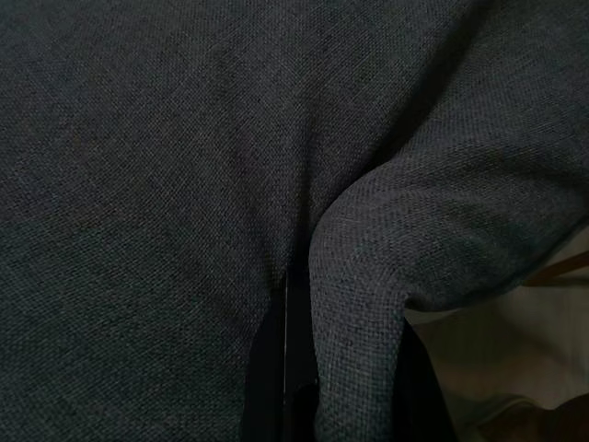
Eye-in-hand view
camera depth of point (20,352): 3 in
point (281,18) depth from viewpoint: 4 in
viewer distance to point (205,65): 4 in
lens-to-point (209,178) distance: 4 in
